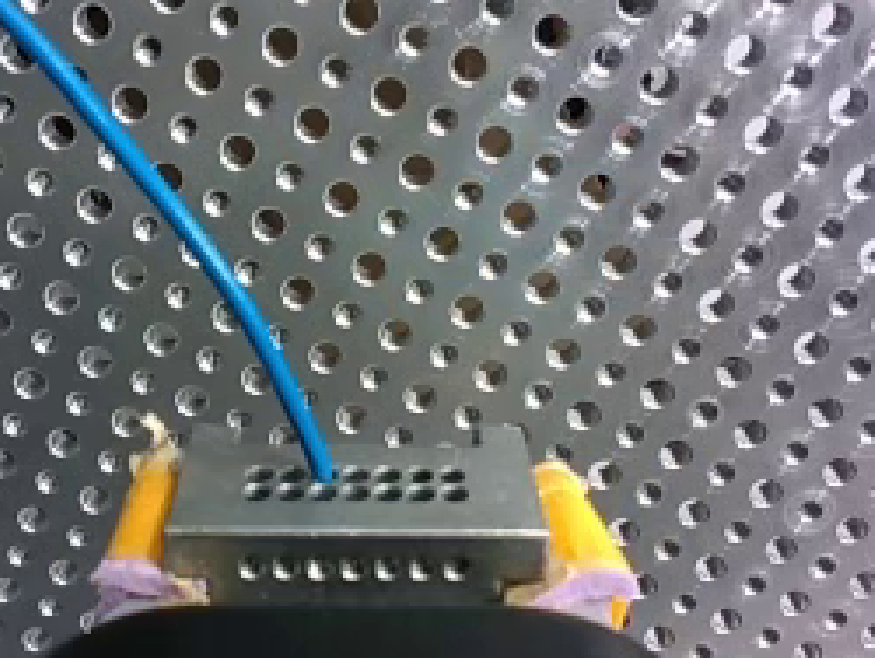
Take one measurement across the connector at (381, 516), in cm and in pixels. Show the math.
Physical size ~ 4.0 cm
Opposite edges: (169, 516), (540, 516)
Size in pixels = 540 - 169 = 371 px
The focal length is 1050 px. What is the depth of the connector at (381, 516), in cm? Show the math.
Depth = focal length * physical size / size in pixels = 1050 * 4.0 / 371 = 11.3 cm
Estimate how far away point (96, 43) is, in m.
0.25
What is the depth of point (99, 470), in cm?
30.2
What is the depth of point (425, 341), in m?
0.28
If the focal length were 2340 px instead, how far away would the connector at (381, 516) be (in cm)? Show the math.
Depth = focal length * physical size / size in pixels = 2340 * 4.0 / 371 = 25.2 cm
